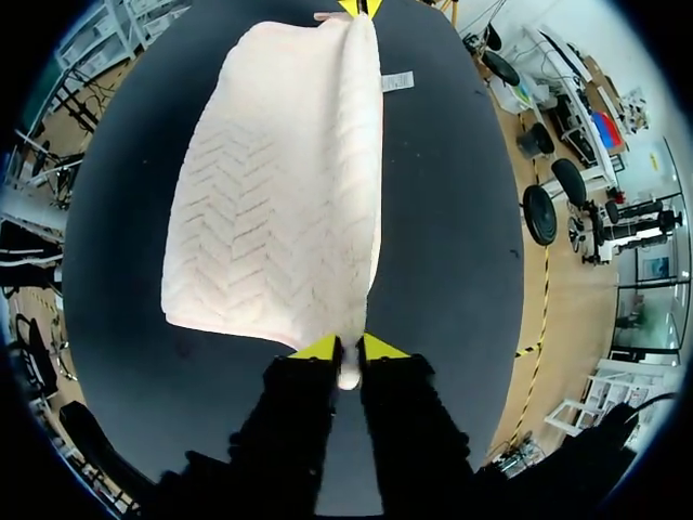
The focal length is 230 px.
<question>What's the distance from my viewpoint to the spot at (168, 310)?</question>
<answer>15.1 cm</answer>
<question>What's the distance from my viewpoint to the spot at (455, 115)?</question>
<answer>25.0 cm</answer>
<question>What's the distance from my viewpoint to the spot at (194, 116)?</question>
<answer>18.7 cm</answer>
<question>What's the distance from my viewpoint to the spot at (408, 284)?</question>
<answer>21.6 cm</answer>
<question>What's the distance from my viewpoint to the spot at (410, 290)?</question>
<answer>21.6 cm</answer>
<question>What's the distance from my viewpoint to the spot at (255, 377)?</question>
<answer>18.1 cm</answer>
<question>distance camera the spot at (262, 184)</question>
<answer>17.8 cm</answer>
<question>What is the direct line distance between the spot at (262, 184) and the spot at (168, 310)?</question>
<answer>14.3 cm</answer>
